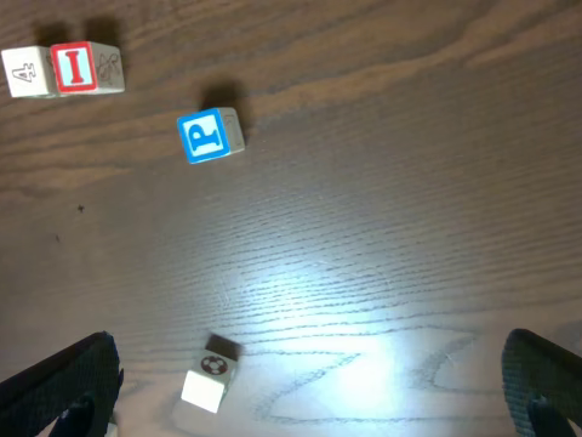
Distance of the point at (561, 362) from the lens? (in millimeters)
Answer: 73mm
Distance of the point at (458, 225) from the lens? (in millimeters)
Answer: 258mm
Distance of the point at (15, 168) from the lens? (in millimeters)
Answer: 324mm
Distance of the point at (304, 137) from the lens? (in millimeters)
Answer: 266mm
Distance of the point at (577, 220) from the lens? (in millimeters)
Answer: 241mm
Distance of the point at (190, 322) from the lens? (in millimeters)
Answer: 327mm
